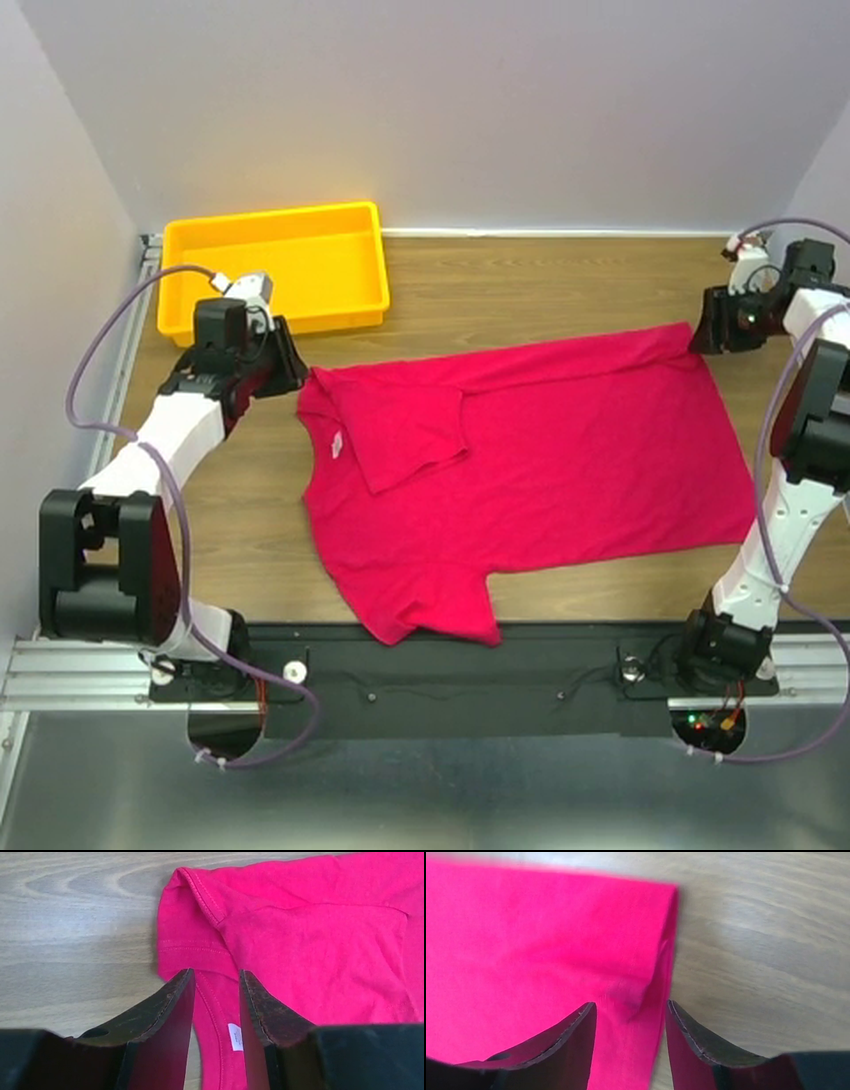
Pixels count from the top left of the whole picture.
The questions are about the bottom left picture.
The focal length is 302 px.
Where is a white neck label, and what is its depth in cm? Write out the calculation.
Location: (233, 1037)
Edge pixels: (233, 1024), (238, 1050)
Span in pixels = √((238 − 233)² + (1050 − 1024)²) = 26 px
Physical span ≈ 2.4 cm
Distance from the camera = focal length × physical span ÷ span in pixels = 302 × 2.4 ÷ 26 = 27.9 cm
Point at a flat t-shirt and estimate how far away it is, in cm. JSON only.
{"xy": [326, 939], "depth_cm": 28.5}
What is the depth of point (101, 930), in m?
0.231
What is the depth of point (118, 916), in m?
0.235
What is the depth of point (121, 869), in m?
0.234
